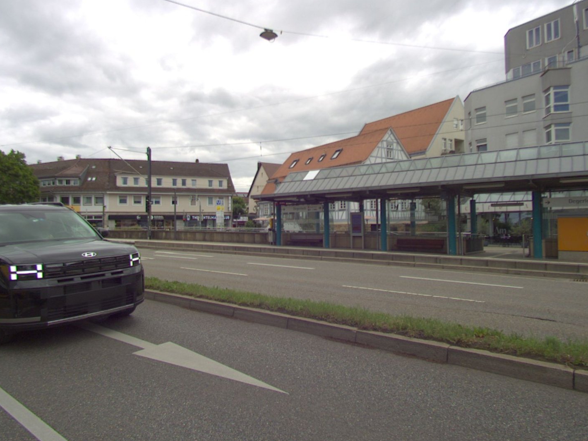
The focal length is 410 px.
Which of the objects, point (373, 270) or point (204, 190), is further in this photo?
point (204, 190)

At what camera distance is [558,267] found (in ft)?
51.8

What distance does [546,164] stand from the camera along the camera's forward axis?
1921 centimetres

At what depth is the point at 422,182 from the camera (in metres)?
21.7

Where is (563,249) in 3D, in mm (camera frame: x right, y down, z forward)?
(11288, 1183, 17938)

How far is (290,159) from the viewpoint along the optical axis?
58.5 m

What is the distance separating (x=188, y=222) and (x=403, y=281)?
195 ft

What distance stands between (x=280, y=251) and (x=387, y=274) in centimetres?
1120

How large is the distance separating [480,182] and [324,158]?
33.1 m

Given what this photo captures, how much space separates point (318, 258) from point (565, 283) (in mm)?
8818

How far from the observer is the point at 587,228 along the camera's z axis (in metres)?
17.4

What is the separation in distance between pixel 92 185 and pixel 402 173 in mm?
54275

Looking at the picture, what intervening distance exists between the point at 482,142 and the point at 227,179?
41.3m

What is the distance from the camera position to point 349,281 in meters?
10.7

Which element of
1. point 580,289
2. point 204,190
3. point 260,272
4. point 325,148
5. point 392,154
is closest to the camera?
point 580,289

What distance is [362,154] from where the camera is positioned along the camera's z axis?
44155 millimetres

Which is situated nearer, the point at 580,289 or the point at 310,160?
the point at 580,289

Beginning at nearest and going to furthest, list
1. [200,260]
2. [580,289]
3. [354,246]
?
[580,289]
[200,260]
[354,246]

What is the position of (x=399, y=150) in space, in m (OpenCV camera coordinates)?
(11.60, -7.49, 45.84)

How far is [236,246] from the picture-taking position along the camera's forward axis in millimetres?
27010

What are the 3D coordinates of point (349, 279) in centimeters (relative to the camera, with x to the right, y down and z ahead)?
(145, 151, 1109)

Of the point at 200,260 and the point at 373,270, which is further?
the point at 200,260

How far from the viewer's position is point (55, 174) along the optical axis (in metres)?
63.8
